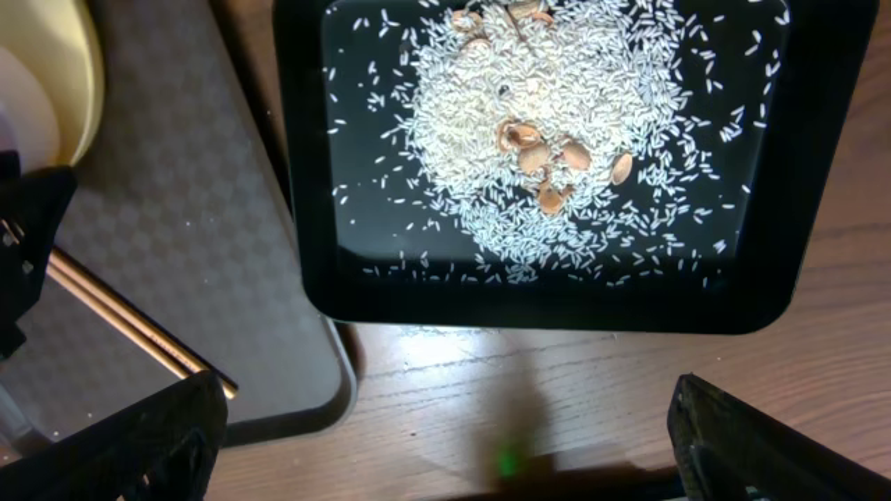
how far should the hand go to the side and up or down to be in front of the yellow plate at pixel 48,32
Use mm. Format: JSON Positive means right and up. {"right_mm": -224, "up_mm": 77}
Please state the horizontal and vertical adjustment that aligns the gripper's axis with the black tray at pixel 777,160. Use mm. Format: JSON Use signs: + is right and up. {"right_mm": 183, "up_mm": 13}
Forward distance along the tool axis, fingertips to the yellow plate? Use mm. Format: JSON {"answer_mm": 208}
Would the gripper still be short of the black tray at pixel 777,160 after advancing 300 millimeters in the direction it points? Format: JSON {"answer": false}
